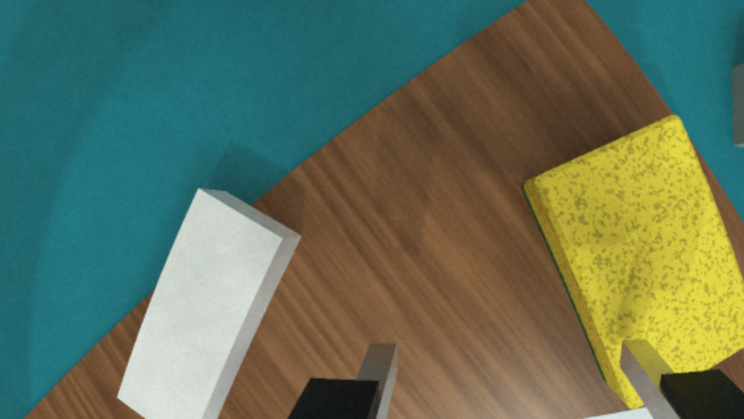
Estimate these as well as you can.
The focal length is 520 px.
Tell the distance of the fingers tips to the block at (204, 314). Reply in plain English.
It measures 11.8 centimetres.
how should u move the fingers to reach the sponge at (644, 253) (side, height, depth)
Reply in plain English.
4.8 centimetres right, 3.1 centimetres up and 1.5 centimetres forward to reach the sponge at (644, 253).
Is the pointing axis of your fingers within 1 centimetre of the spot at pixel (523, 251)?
No
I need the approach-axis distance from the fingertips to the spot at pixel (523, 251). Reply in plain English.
Roughly 5.0 centimetres.
